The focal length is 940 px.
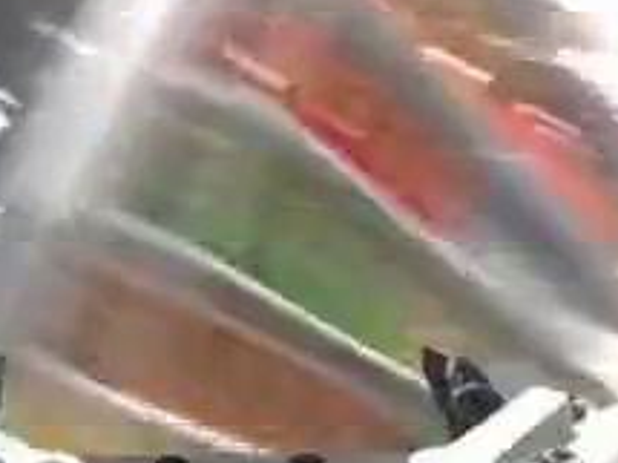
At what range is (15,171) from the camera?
886 millimetres

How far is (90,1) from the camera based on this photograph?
35.44 inches

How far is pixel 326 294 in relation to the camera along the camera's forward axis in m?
2.288

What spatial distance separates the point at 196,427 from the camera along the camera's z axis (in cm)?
200.3

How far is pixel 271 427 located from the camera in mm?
2241

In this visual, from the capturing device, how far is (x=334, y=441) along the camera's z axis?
2.498m
